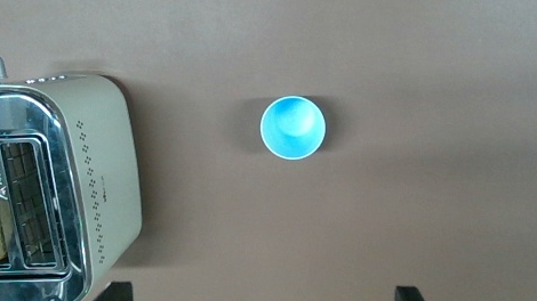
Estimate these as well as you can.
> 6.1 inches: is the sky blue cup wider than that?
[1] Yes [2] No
[2]
